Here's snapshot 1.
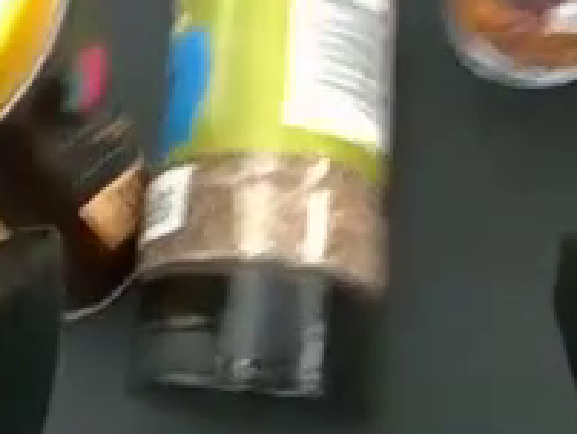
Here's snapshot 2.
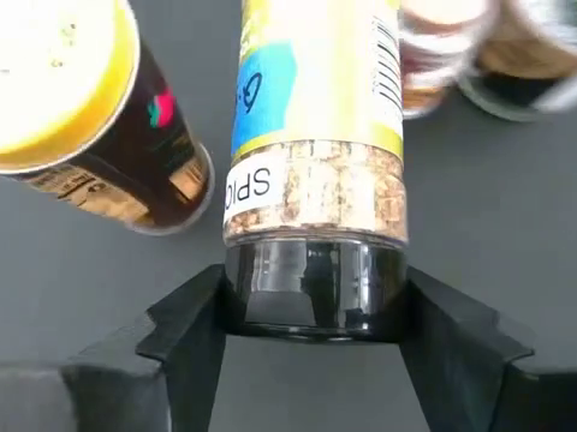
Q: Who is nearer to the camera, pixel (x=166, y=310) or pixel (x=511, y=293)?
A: pixel (x=166, y=310)
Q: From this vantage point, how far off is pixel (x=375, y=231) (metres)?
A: approximately 0.086 meters
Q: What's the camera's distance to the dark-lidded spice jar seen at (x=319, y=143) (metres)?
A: approximately 0.086 meters
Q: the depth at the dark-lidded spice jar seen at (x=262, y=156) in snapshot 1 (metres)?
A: approximately 0.167 meters
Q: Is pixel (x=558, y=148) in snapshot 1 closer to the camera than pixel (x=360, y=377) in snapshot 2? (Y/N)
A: N
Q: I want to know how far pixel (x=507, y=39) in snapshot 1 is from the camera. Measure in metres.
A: approximately 0.197 meters
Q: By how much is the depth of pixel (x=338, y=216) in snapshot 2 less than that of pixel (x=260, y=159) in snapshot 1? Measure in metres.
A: 0.083 meters
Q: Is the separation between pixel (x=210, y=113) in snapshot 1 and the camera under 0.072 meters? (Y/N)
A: N
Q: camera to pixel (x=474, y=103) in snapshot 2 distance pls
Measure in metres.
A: approximately 0.188 meters
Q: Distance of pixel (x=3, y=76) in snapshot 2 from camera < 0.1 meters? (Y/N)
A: Y
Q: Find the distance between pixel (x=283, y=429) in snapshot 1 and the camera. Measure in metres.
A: approximately 0.197 meters
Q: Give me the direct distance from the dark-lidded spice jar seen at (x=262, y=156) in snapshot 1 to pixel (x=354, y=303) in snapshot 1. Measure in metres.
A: approximately 0.031 meters
